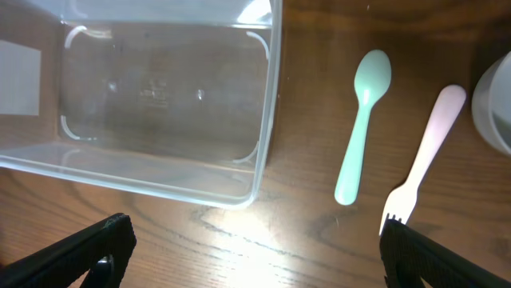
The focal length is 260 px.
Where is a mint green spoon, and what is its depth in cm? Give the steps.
Pixel: (373, 74)
Edge pixels: (347, 204), (378, 50)
Span in pixels = sqrt((378 - 347)**2 + (204 - 50)**2) = 157 px
Real span ~ 15.8 cm
Depth = focal length * real span / span in pixels = 260 * 15.8 / 157 = 26.2 cm
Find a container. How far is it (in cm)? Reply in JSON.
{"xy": [139, 77], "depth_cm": 31.4}
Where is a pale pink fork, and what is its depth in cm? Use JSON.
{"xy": [400, 204], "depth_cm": 25.8}
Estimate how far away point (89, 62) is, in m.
0.328
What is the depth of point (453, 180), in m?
0.250
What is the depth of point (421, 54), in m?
0.250
